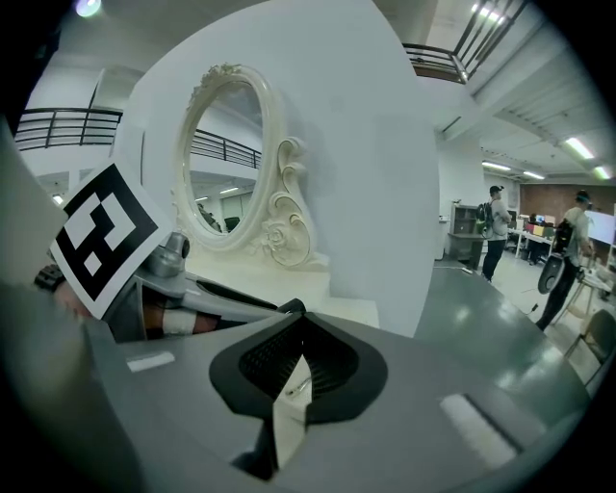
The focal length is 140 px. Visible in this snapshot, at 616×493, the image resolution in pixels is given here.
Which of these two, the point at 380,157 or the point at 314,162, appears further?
the point at 314,162

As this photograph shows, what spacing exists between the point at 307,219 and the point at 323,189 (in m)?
0.096

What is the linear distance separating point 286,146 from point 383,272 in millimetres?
395

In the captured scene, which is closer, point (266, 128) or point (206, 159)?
point (266, 128)

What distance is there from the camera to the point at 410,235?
1.034ft

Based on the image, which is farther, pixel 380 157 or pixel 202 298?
pixel 380 157

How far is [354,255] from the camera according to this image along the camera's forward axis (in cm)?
37.0

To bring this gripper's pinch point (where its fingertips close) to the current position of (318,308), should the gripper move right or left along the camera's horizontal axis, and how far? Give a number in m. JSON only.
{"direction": "right", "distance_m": 0.029}

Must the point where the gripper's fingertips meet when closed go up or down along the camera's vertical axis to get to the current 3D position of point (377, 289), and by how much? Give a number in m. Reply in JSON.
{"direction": "down", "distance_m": 0.076}

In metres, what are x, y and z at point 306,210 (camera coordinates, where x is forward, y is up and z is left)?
(0.346, 0.078, -0.003)

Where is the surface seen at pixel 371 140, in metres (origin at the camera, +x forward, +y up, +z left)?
(0.293, 0.250, -0.160)

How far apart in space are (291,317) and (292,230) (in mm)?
270

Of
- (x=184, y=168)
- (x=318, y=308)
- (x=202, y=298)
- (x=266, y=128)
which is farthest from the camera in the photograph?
(x=184, y=168)

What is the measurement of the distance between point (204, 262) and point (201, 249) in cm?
5.2

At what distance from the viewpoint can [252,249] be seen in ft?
1.355

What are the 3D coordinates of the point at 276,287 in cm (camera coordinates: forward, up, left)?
(30.8, -9.8, 6.2)

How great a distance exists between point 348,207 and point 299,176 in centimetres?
14.3

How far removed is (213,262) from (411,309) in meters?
0.687

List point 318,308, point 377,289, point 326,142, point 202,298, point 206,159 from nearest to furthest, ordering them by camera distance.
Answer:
point 202,298 < point 318,308 < point 326,142 < point 377,289 < point 206,159

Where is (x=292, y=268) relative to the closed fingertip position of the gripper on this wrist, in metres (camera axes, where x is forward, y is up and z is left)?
(0.270, -0.014, 0.027)

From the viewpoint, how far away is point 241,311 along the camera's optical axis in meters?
0.094

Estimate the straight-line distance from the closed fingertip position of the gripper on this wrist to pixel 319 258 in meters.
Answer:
0.251

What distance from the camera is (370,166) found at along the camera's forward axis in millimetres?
311

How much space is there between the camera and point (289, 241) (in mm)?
348

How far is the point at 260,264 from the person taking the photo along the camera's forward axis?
416mm

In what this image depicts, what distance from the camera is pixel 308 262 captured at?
356 mm

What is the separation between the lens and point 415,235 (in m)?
0.311
